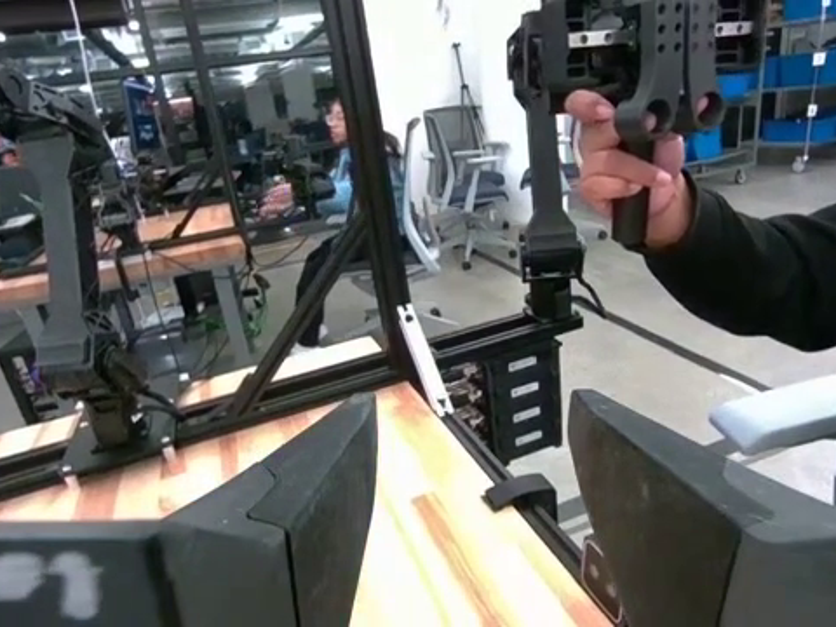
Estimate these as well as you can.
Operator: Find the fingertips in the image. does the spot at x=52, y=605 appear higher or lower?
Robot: Lower.
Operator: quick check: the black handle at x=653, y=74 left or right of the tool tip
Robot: right
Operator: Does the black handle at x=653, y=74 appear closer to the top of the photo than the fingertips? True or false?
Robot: True.
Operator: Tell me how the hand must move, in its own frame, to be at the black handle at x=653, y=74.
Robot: Right by 11.7 centimeters, up by 7.7 centimeters and forward by 24.7 centimeters.
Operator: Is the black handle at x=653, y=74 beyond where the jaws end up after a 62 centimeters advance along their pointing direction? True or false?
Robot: False.
